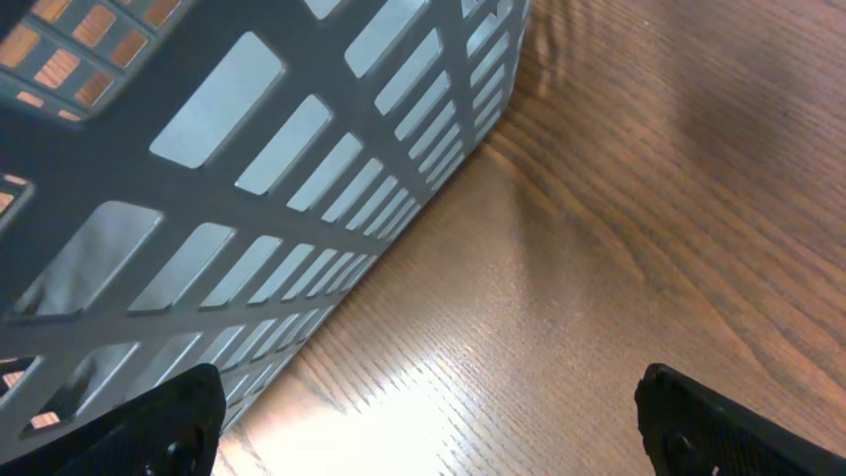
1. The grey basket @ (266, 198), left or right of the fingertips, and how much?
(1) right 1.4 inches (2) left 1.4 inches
2
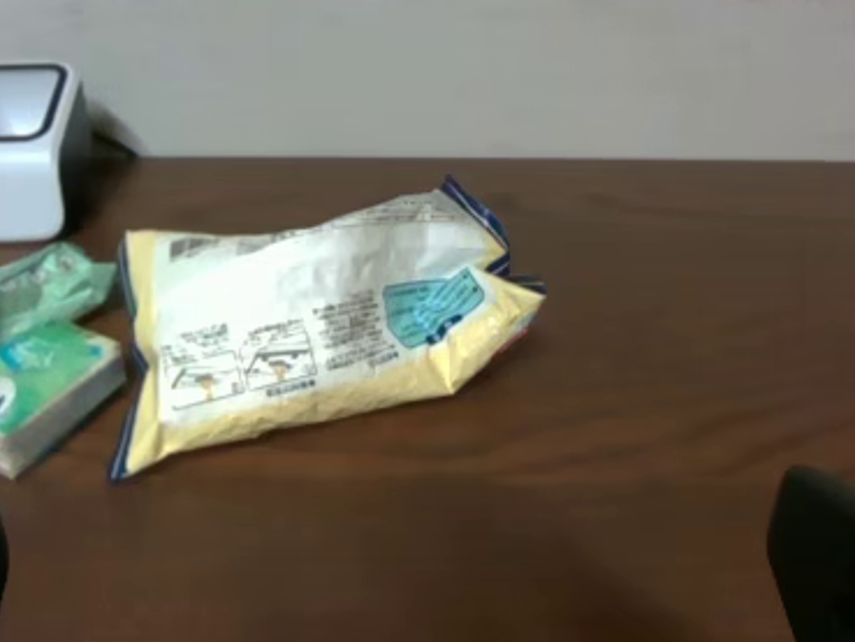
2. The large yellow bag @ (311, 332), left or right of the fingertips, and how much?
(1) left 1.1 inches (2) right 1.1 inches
1
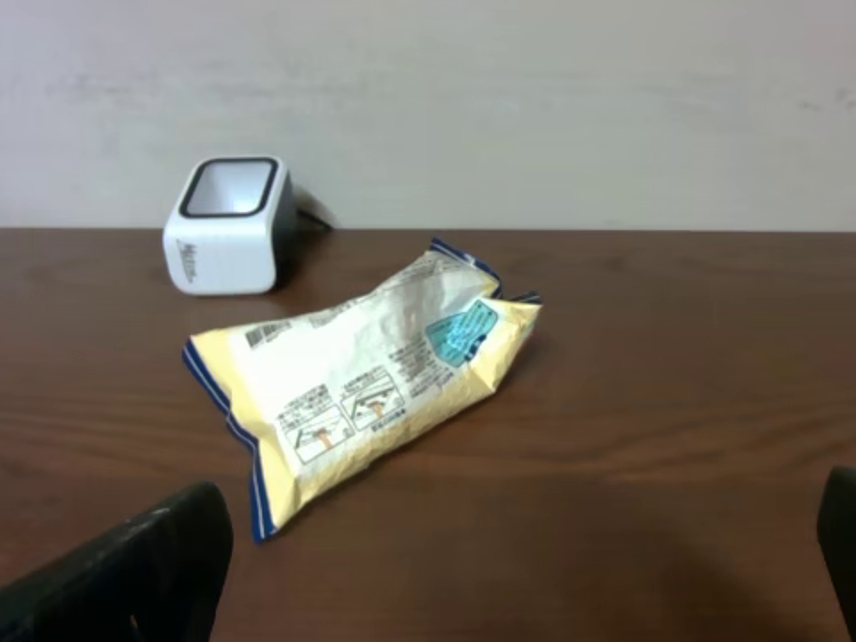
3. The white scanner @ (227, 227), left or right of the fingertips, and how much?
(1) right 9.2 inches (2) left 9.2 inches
2
